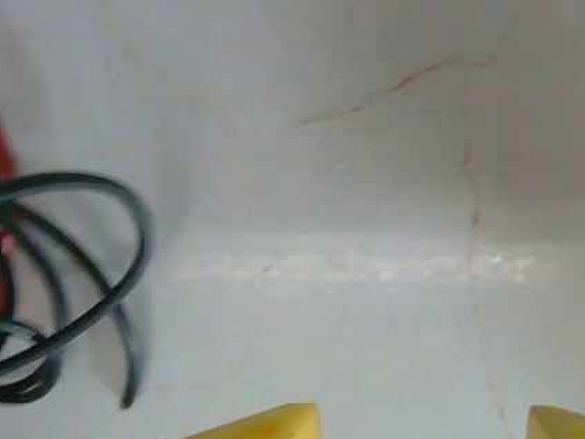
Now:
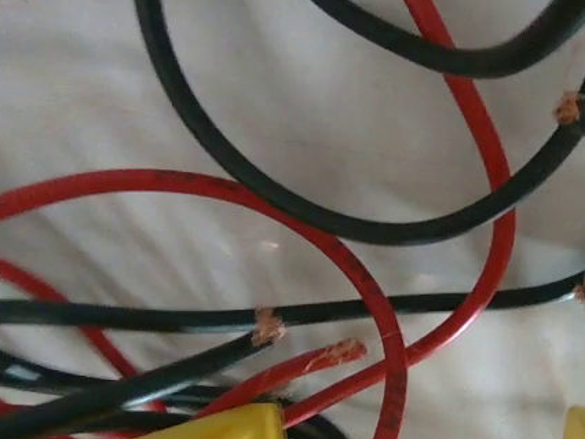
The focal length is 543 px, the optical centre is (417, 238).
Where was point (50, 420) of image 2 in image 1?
moved
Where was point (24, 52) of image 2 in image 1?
out of view
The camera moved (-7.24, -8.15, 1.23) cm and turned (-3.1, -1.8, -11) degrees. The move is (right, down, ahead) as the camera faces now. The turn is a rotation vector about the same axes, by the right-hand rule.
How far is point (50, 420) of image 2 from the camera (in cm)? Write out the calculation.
Same point in image 1: it moved, so can't triangulate
Depth by eye ≈ 7.4 cm
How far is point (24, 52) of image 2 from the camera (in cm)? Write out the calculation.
Same point in image 1: out of view, so can't triangulate
Depth by eye ≈ 8.5 cm
